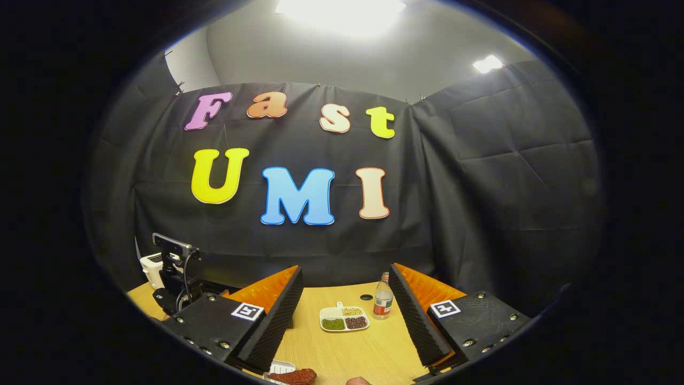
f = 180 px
Camera-to-point (475, 114) range (cm)? Return JSON. -> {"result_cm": 66.3}
depth from camera for point (333, 82)
Measure in cm. Return JSON. -> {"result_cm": 114.3}
How far away from the viewer does point (264, 203) sit (cm)? Return JSON. -> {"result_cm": 70.5}
